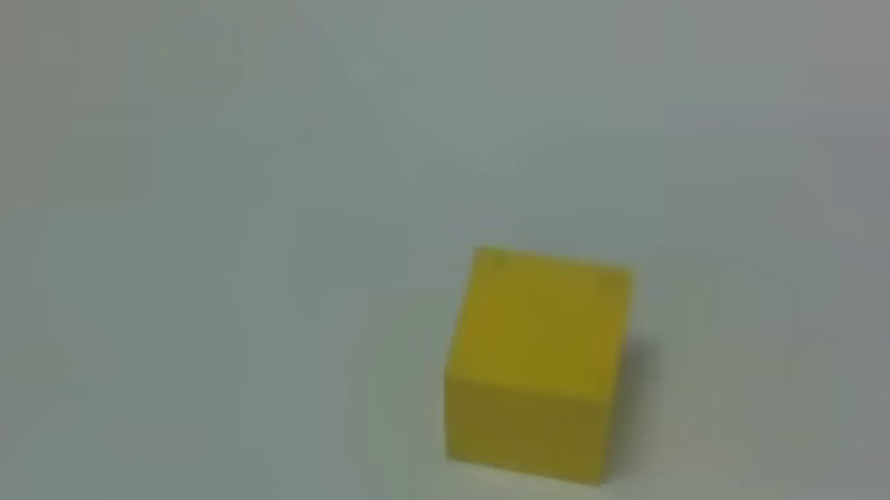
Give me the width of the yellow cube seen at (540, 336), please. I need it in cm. Around 4.0 centimeters, I'd say.
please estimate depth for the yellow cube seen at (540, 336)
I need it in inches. Roughly 15.5 inches.
